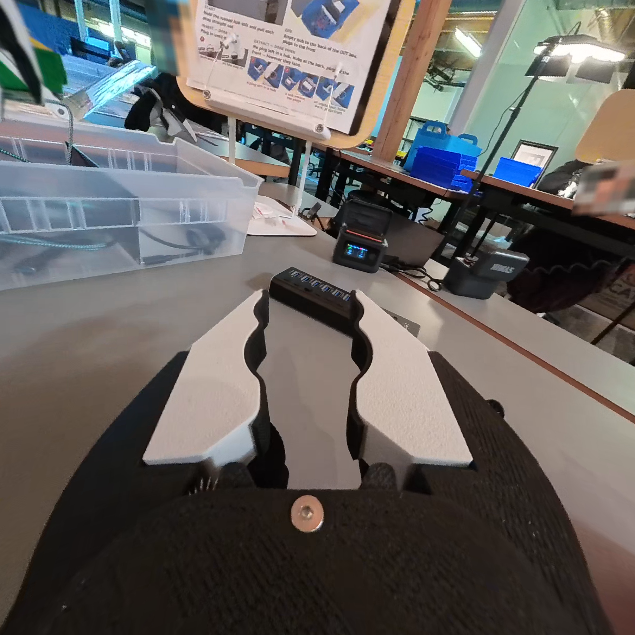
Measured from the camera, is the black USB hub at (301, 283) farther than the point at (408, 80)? no
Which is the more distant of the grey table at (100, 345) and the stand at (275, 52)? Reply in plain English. The stand, I'd say.
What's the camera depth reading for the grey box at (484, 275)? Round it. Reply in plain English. The grey box at (484, 275) sits about 44 cm away.
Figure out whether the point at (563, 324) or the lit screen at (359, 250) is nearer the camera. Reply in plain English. That's the lit screen at (359, 250).
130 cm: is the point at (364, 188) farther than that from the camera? yes
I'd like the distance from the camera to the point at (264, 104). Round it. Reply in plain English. Looks like 45 cm.
